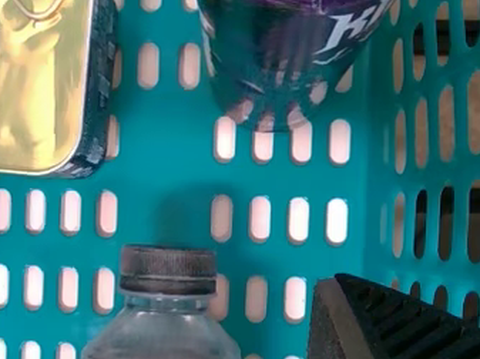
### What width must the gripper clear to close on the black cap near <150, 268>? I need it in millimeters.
18 millimeters

